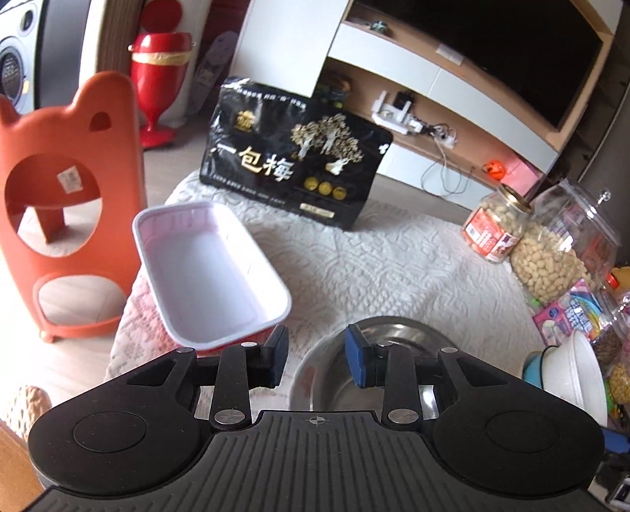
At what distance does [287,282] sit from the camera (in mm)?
334

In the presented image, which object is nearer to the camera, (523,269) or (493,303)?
(493,303)

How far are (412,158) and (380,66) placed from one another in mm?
597

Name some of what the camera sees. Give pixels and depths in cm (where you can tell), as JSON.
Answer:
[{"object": "cloth", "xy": [354, 256], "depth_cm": 40.7}, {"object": "stacked white bowl", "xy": [582, 373]}, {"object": "pink packet", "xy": [570, 315]}, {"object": "steel bowl", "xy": [377, 327], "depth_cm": 25.9}, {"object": "black snack bag", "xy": [291, 154], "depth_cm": 37.0}, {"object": "orange stool", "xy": [66, 205], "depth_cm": 40.3}]

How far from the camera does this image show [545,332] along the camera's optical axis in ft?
1.40

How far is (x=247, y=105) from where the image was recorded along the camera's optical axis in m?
0.34

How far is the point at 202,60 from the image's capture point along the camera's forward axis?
1.35m

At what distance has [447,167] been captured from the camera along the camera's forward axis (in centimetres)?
166.6

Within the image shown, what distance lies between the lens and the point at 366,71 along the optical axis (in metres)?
1.52

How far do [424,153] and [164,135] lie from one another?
145.6 centimetres

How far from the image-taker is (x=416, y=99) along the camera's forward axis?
167.3cm

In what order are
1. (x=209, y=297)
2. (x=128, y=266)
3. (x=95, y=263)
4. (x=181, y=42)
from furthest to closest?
(x=181, y=42) > (x=128, y=266) > (x=95, y=263) > (x=209, y=297)

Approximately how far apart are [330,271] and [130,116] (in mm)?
377

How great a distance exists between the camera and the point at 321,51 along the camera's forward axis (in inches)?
47.70

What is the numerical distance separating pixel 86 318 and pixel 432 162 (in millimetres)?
1855

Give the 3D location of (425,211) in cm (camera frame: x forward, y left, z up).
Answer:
(160.5, -63.5, 27.8)

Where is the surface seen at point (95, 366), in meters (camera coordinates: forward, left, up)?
(0.510, 0.512, -0.247)

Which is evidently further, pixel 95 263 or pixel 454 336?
pixel 95 263
